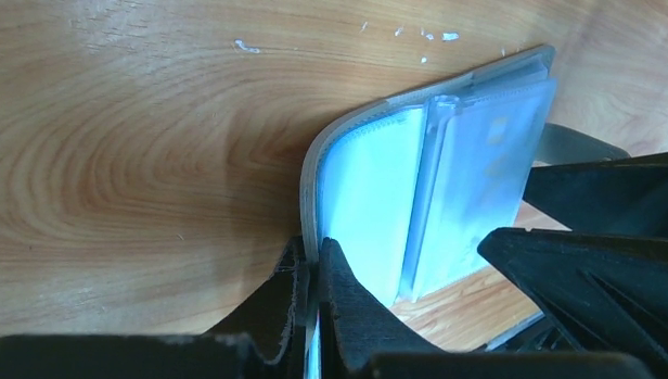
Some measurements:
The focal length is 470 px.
Prompt: is the surface at [95, 257] nearer to camera compared to the surface at [603, 264]
Reply YES or NO.
Response: YES.

Prompt: The surface at [382, 26] or the surface at [474, 72]: which one is farther away from the camera? Reply in plain English.
Response: Farther: the surface at [474, 72]

Prompt: The surface at [15, 204] — depth? Reply in plain English.
Response: Depth: 9.2 centimetres.

Prompt: In terms of distance from the camera, by what margin does the surface at [565, 166] exceed the surface at [144, 48]? Reply in plain English.
Response: Close to 11.2 centimetres.

Prompt: Kindly provide the distance between the surface at [95, 257] and the surface at [565, 166]. Reply in plain English.
Response: About 18.7 centimetres, straight-line.

